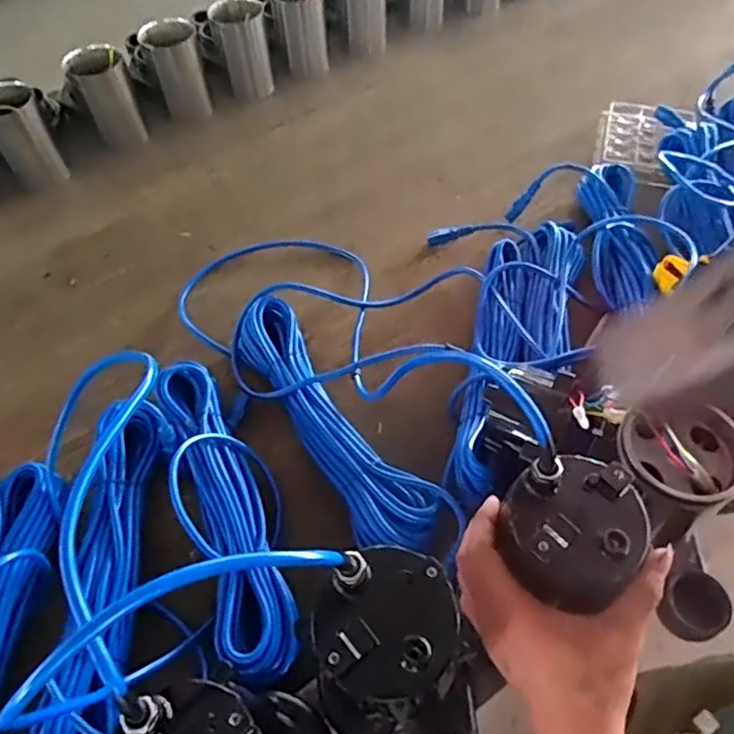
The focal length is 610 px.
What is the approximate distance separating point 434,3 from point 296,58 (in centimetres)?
29.6

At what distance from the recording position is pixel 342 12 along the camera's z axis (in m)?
1.144

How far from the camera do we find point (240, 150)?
97.3 cm

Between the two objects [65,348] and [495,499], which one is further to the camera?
[65,348]

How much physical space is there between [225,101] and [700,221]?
0.797 m

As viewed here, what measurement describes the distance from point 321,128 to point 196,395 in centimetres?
58.5

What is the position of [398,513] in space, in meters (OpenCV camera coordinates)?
(0.030, 0.140, 0.585)

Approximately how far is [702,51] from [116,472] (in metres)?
1.289

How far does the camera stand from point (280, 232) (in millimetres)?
886

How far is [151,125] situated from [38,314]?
0.411m

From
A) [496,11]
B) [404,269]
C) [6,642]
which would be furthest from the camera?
[496,11]

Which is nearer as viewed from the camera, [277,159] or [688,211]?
[688,211]

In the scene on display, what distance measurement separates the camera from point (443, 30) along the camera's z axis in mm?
1200

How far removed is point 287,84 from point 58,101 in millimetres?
397

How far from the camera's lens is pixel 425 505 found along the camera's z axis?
23.17 inches

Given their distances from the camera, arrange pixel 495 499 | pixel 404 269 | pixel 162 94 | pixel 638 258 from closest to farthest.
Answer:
pixel 495 499, pixel 638 258, pixel 404 269, pixel 162 94

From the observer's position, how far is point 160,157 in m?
0.991

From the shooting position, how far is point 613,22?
48.15 inches

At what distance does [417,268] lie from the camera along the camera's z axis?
84.2 cm

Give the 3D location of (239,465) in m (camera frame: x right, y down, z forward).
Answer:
(-0.130, 0.101, 0.628)

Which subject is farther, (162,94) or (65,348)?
(162,94)

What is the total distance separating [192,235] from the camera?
0.886m

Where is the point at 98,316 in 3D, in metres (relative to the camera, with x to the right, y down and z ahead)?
(-0.357, -0.067, 0.815)
